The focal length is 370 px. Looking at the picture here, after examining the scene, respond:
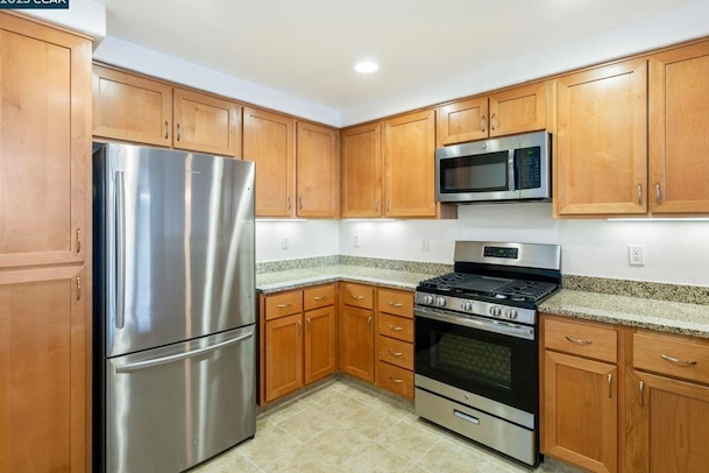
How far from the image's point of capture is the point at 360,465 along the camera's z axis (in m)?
2.14

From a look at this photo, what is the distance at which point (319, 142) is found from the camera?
3394mm

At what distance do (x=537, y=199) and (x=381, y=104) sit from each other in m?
1.57

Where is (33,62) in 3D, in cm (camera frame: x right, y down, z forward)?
(-140, -76, 164)

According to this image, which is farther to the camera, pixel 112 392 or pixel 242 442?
pixel 242 442

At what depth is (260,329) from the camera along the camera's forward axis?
8.49ft

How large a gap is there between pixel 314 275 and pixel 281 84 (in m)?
1.54

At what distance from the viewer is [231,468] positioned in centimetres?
212

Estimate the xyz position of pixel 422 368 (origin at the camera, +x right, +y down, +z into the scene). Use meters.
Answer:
(0.46, 0.91, 2.54)

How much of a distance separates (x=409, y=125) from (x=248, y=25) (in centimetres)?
143

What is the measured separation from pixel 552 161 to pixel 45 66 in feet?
8.78

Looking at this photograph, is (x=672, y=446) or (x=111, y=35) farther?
(x=111, y=35)

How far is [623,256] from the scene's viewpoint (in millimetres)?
2262

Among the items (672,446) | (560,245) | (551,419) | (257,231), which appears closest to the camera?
(672,446)

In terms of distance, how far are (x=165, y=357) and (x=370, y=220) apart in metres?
2.17

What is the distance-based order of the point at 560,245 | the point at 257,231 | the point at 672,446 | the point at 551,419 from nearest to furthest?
the point at 672,446, the point at 551,419, the point at 560,245, the point at 257,231

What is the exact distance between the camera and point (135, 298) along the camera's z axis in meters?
1.86

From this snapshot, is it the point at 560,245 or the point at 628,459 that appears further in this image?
the point at 560,245

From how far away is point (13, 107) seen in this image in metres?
1.59

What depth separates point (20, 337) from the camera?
162cm

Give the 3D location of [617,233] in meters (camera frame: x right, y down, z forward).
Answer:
(1.63, -0.02, 2.28)

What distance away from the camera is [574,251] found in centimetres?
244

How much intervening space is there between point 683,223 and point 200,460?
306 cm
